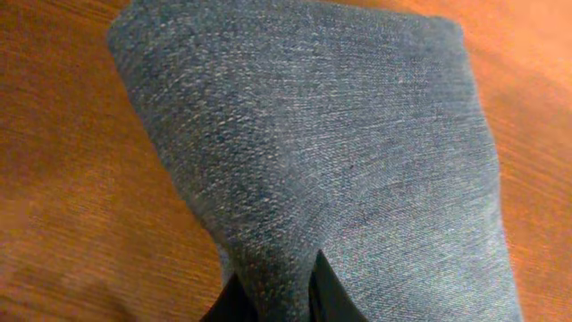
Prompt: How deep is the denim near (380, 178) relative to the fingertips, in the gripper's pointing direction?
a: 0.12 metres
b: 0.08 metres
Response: b

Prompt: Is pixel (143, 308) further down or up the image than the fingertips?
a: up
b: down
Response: b

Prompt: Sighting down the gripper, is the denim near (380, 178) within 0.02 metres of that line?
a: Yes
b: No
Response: b

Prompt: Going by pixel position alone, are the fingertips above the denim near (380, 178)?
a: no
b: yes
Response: a

